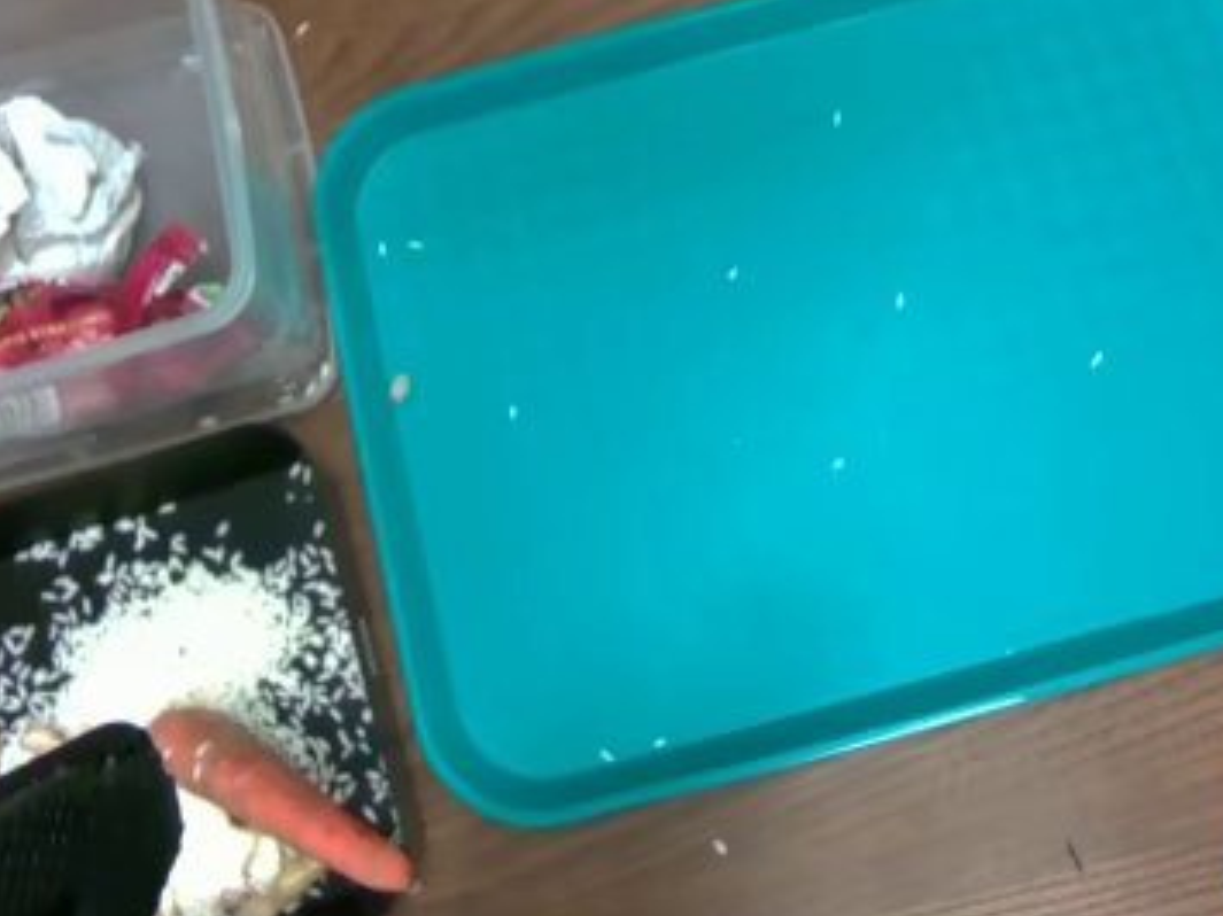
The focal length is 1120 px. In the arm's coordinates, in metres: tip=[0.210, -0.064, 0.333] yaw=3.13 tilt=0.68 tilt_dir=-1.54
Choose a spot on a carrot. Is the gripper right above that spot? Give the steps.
Carrot: pixel (215, 762)
Going straight down, the gripper lands at: (739, 676)
Gap right in the image ≈ -0.188 m
Gap up in the image ≈ -0.031 m
Image right, in the arm's axes = (cos(yaw), sin(yaw)) = (cos(3.13), sin(3.13)) = (-1.000, 0.012)
Image up, in the arm's axes = (-sin(yaw), cos(yaw)) = (-0.012, -1.000)
Move = gap right × image right + gap up × image up = -0.188 × (-1.000, 0.012) + (-0.031) × (-0.012, -1.000) = (0.188, 0.029) m
Goal = tip + move = (0.210, -0.064) + (0.188, 0.029) = (0.398, -0.035) m
Distance to move = √(0.188² + 0.029²) = 0.190 m
Lined up (within 0.02 m)? 0.190 ≥ 0.02, so no
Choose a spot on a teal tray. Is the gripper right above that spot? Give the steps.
Teal tray: pixel (876, 301)
Going straight down, the gripper lands at: (739, 676)
Gap right in the image ≈ 0.055 m
Gap up in the image ≈ 0.149 m
Image right, in the arm's axes = (cos(yaw), sin(yaw)) = (cos(3.13), sin(3.13)) = (-1.000, 0.012)
Image up, in the arm's axes = (-sin(yaw), cos(yaw)) = (-0.012, -1.000)
Move = gap right × image right + gap up × image up = 0.055 × (-1.000, 0.012) + 0.149 × (-0.012, -1.000) = (-0.057, -0.148) m
Goal = tip + move = (0.210, -0.064) + (-0.057, -0.148) = (0.153, -0.212) m
Distance to move = √((-0.057)² + (-0.148)²) = 0.159 m
Lined up (within 0.02 m)? 0.159 ≥ 0.02, so no
